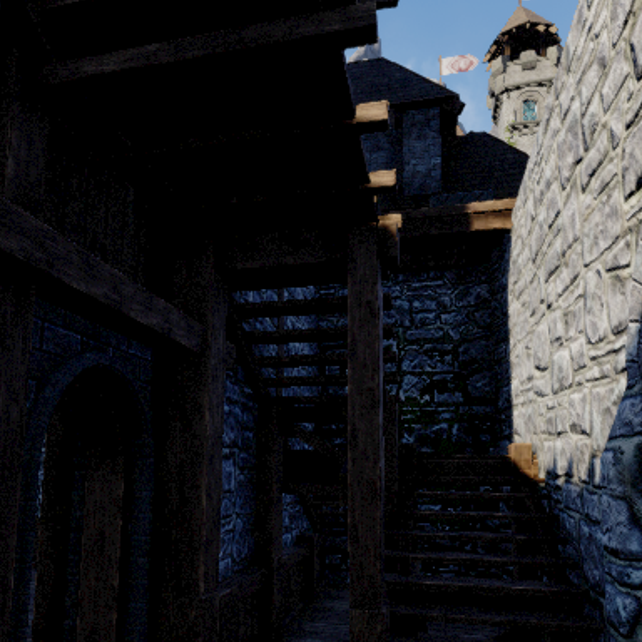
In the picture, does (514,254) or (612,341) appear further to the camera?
(514,254)

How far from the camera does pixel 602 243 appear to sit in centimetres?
423

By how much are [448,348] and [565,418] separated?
4.72 m

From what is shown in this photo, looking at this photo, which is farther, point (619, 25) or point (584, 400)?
point (584, 400)

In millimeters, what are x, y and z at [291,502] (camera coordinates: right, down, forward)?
(-448, 2822, 7859)

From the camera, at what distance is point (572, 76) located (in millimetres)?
5198

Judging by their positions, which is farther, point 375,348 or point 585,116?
point 585,116

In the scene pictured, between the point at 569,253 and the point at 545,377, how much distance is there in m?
1.59

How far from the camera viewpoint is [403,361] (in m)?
10.0

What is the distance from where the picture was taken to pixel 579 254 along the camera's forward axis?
487 centimetres

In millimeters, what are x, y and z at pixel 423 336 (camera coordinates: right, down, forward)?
(1900, 385, 10078)

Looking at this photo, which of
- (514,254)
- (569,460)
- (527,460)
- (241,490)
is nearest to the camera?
(569,460)

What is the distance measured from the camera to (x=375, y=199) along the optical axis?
4.58m

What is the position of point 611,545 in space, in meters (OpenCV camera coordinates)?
(1.73, 1.36, 3.09)

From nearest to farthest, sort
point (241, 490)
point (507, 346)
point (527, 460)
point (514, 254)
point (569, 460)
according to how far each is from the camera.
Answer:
1. point (569, 460)
2. point (241, 490)
3. point (527, 460)
4. point (514, 254)
5. point (507, 346)

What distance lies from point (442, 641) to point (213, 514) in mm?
2140

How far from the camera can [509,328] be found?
8955mm

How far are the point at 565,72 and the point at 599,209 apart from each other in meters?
1.81

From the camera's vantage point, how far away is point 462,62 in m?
45.5

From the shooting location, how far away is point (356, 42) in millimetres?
2726

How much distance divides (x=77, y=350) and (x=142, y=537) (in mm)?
1576

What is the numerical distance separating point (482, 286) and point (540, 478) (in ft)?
14.9

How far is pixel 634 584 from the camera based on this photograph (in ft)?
9.38
